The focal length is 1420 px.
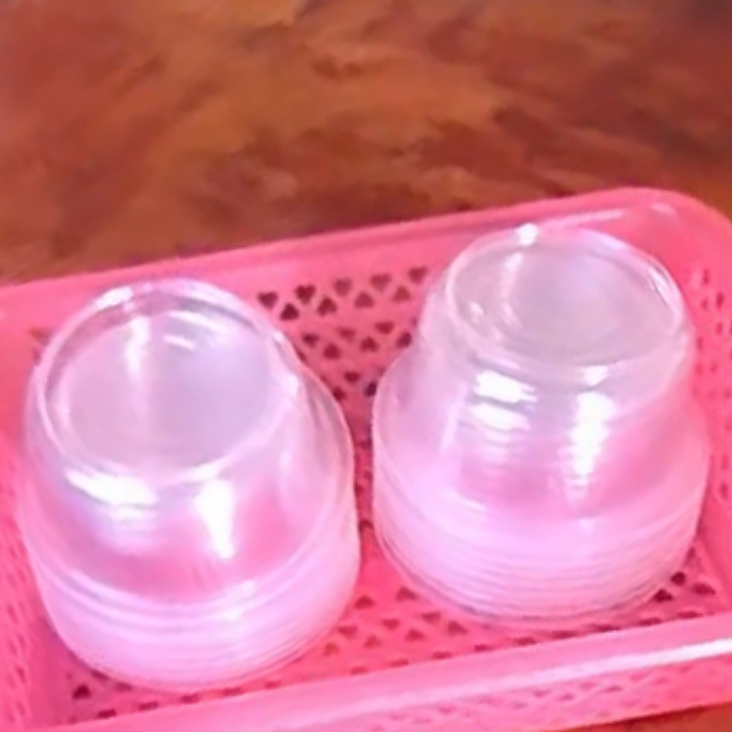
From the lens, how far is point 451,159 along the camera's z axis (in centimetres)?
71.9

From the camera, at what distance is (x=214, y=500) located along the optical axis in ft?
1.45

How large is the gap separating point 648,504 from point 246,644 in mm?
143

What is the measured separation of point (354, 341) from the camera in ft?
1.86

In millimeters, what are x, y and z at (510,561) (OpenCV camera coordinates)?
(50, 68, 491)

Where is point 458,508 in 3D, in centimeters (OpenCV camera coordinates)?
(3.1, 4.9, 49.2)

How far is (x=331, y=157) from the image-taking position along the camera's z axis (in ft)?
2.40

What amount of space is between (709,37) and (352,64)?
0.640 feet

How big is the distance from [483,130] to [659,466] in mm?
294

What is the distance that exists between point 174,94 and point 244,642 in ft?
1.39

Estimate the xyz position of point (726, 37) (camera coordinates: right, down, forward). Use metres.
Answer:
(0.194, -0.177, 0.786)

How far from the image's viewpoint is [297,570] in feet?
1.55

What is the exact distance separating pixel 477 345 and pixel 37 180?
36.5 cm

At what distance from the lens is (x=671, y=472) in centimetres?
48.8

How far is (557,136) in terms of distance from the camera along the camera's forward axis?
0.72 metres

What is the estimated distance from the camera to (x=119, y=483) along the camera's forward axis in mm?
455

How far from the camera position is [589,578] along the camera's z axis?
48.5cm
